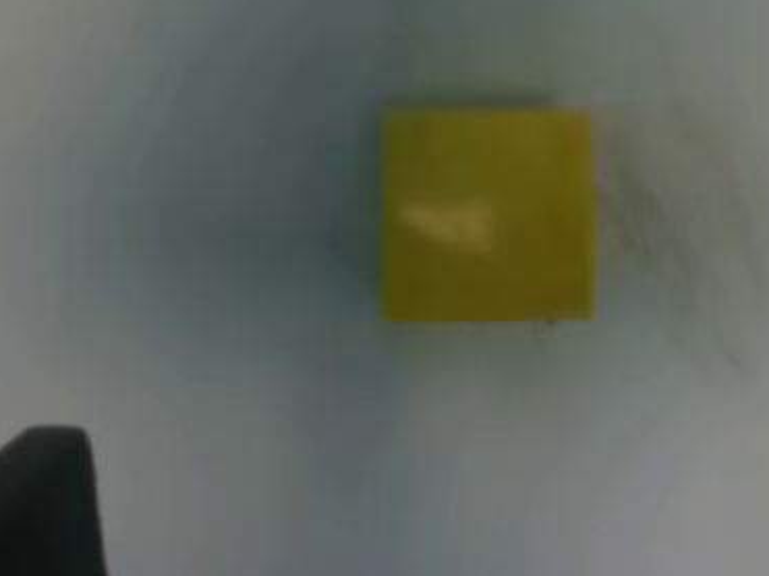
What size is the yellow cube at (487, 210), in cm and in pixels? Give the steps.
True size ≈ 4.0 cm
Endpoints: (487, 106), (487, 320)
Apparent size = 320 − 106 = 214 px
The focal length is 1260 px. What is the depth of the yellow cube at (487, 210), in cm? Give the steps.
Distance from the camera = focal length × true size / apparent size = 1260 × 4.0 / 214 = 23.6 cm
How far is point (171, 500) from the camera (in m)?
0.268
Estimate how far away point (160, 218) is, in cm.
26.6
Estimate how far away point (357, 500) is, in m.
0.270
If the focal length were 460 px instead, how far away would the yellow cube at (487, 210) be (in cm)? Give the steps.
Distance from the camera = focal length × true size / apparent size = 460 × 4.0 / 214 = 8.6 cm
